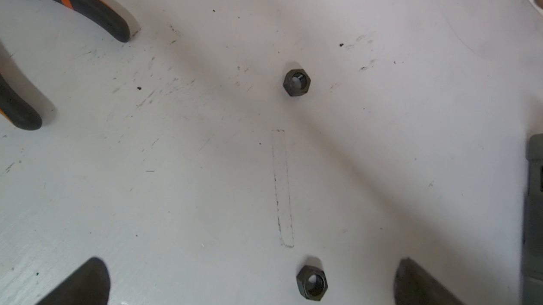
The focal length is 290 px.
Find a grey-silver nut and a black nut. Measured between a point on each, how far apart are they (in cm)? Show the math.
Grey-silver nut: pixel (298, 81), depth ≈ 25.6 cm
Black nut: pixel (312, 282), depth ≈ 23.0 cm
Gap across the image ≈ 15.2 cm
Depth gap = 25.6 − 23.0 = 2.6 cm
Total distance = √(gap across the image² + depth gap²) = √(15.2² + 2.6²) = 15.4 cm
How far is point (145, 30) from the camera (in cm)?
22.9
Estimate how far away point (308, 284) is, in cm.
23.0
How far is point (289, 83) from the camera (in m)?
0.248
